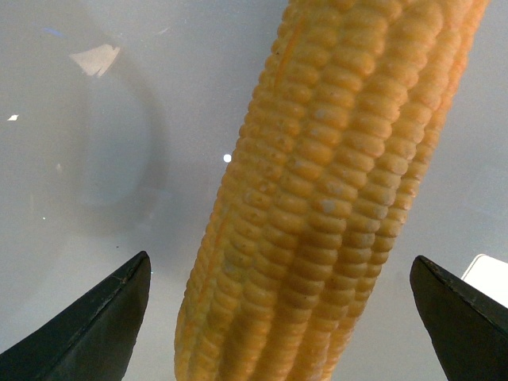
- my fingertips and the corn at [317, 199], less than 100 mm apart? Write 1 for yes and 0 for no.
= 1
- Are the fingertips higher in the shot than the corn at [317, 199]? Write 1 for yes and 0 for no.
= 0
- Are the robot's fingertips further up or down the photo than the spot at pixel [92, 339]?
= up
